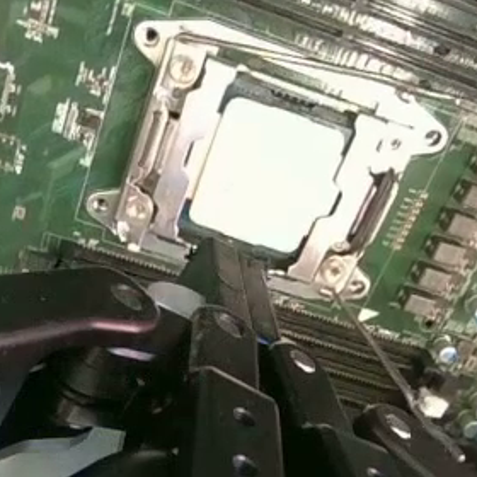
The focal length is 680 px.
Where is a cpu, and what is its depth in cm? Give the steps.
Location: (268, 176)
Endpoints: (245, 242), (294, 112)
Size in pixels = sqrt((294 - 245)**2 + (242 - 112)**2) = 139 px
Actual size ~ 4.4 cm
Distance = focal length * actual size / size in pixels = 680 * 4.4 / 139 = 21.5 cm
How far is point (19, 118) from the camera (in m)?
0.22
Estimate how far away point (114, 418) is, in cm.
11.3
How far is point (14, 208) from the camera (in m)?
0.23
